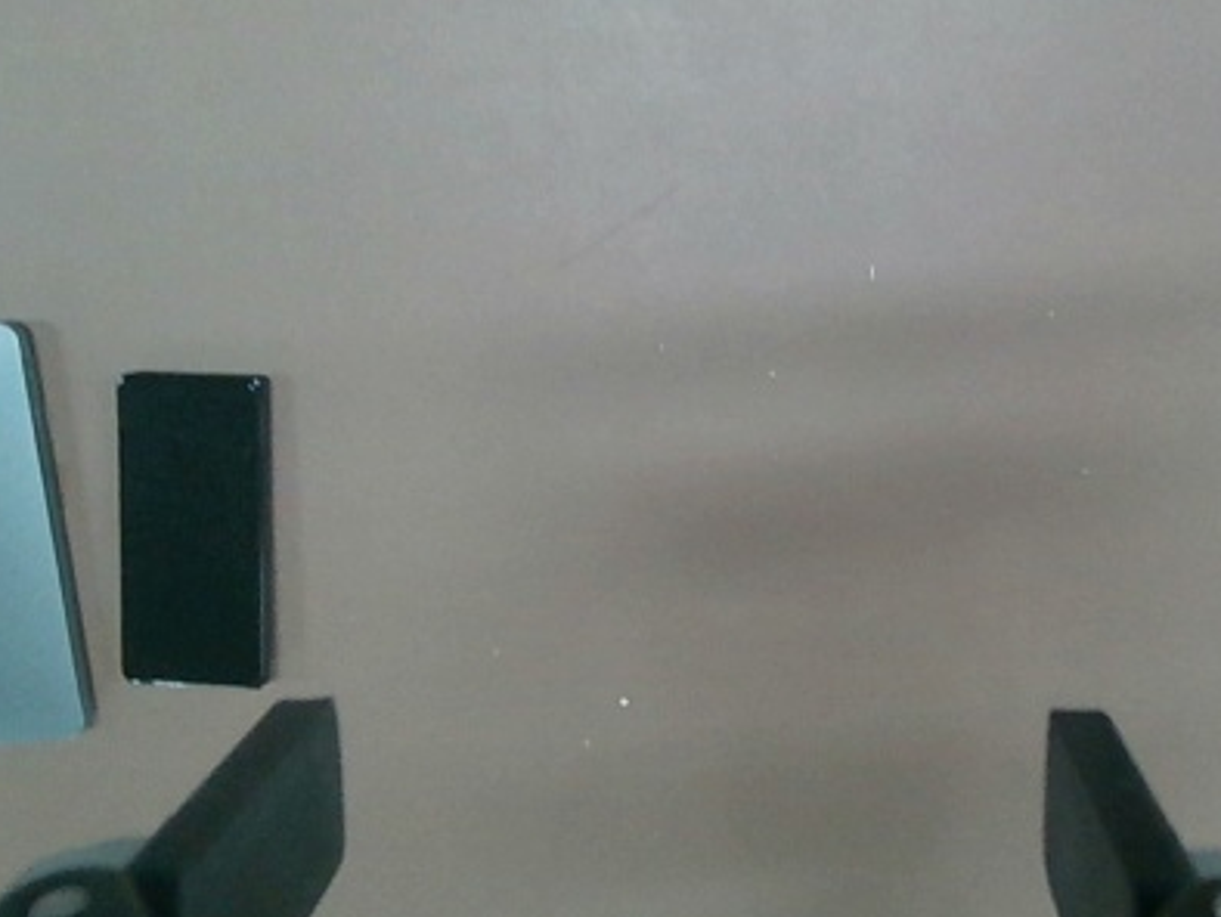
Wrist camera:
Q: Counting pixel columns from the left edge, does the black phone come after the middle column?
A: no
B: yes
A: A
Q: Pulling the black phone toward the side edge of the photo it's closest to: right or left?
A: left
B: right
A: A
